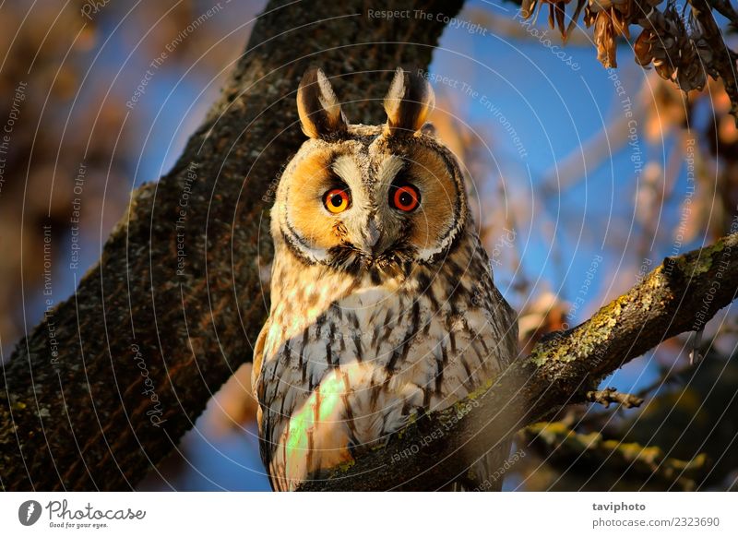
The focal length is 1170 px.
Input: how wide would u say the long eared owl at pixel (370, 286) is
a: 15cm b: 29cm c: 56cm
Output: a
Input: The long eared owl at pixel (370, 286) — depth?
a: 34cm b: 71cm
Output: b
